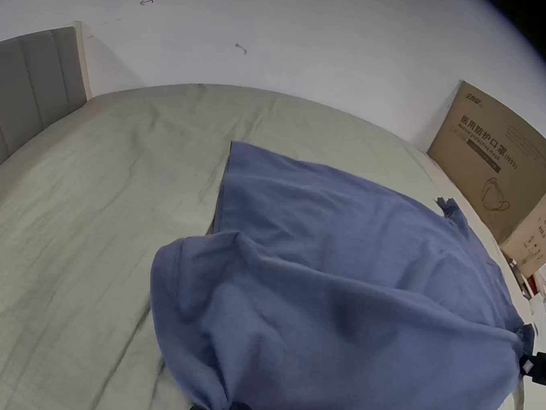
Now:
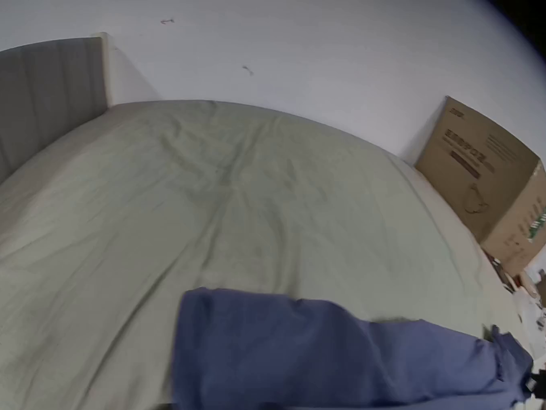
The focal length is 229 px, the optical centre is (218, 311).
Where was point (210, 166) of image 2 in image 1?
[189, 169]
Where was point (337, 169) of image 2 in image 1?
[353, 162]
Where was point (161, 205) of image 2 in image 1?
[114, 240]
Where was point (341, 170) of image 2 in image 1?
[358, 163]
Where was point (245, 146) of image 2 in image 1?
[238, 136]
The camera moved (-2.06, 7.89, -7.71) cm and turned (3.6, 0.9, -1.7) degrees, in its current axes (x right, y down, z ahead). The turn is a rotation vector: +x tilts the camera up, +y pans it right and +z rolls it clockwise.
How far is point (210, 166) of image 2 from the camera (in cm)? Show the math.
In image 1: (189, 169)
Lens distortion: too large to triangulate
Depth by eye ≈ 32.3 cm
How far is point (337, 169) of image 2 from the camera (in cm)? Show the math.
In image 1: (353, 162)
Lens distortion: too large to triangulate
Depth by eye ≈ 39.9 cm
